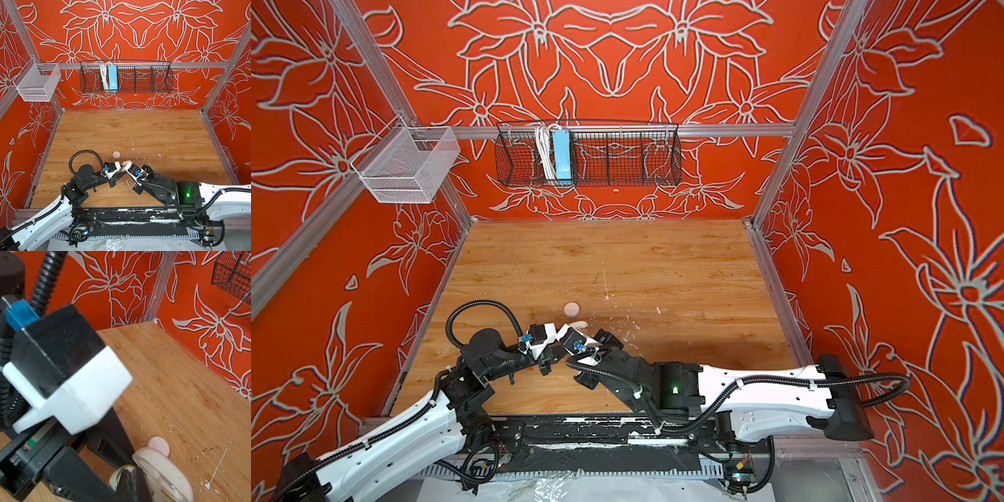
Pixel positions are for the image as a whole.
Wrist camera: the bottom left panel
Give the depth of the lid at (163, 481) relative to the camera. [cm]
14.1

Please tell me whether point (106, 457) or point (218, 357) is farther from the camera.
point (218, 357)

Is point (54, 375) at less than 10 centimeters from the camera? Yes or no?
Yes.

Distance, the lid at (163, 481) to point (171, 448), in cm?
32.7

